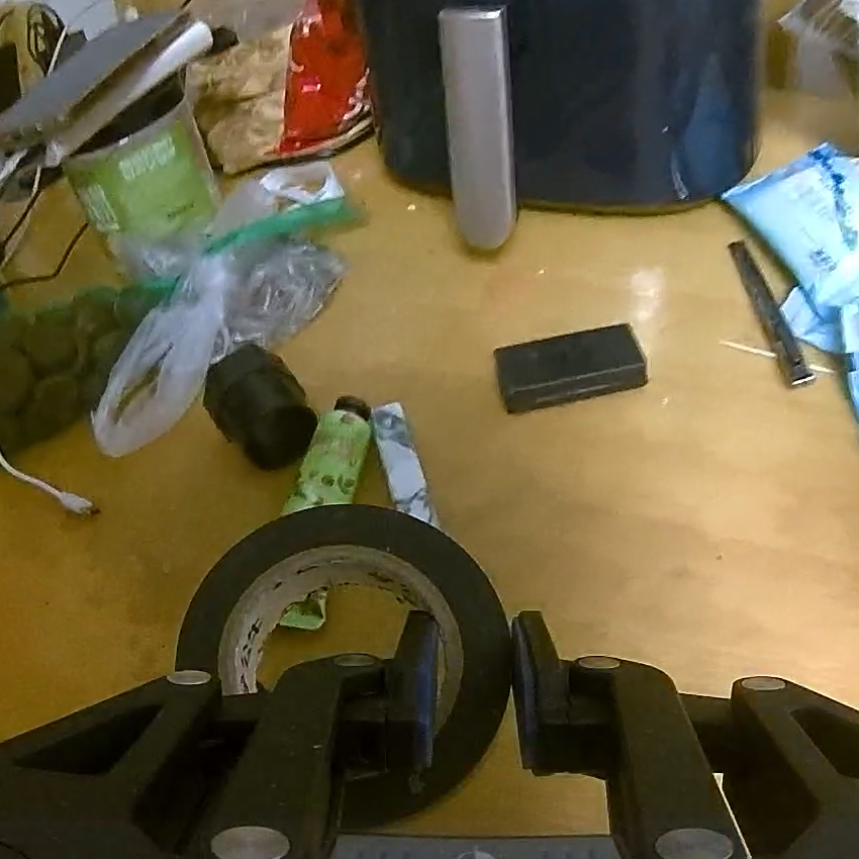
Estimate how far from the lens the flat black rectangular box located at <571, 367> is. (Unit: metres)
Estimated at 0.35 m.

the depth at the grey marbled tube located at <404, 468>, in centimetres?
Its depth is about 33 cm.

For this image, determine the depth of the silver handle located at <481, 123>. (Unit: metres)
It's about 0.35 m away.

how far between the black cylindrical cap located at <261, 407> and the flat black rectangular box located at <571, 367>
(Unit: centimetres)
Roughly 14 cm in a straight line.

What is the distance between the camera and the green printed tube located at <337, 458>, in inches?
13 in from the camera.

